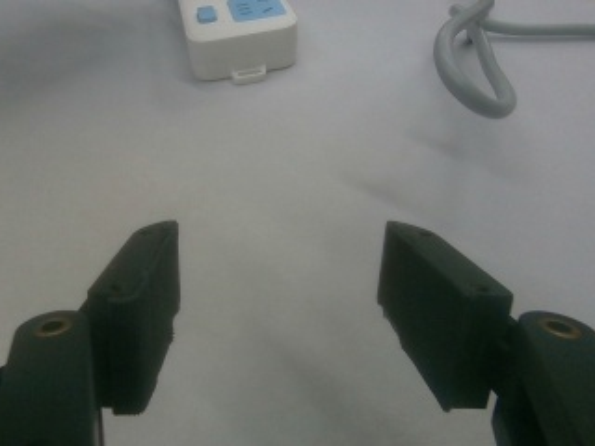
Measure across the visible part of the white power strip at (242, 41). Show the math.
Real size: about 6.7 cm
Edges: (188, 41), (296, 41)
Size in the image = 296 - 188 = 108 px
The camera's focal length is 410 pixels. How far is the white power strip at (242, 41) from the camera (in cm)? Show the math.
Depth = focal length * real size / size in the image = 410 * 6.7 / 108 = 25.4 cm
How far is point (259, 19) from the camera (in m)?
0.251
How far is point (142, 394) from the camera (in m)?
0.072
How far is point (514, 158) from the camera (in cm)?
20.4
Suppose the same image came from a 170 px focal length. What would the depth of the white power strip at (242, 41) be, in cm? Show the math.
Depth = focal length * real size / size in the image = 170 * 6.7 / 108 = 10.5 cm
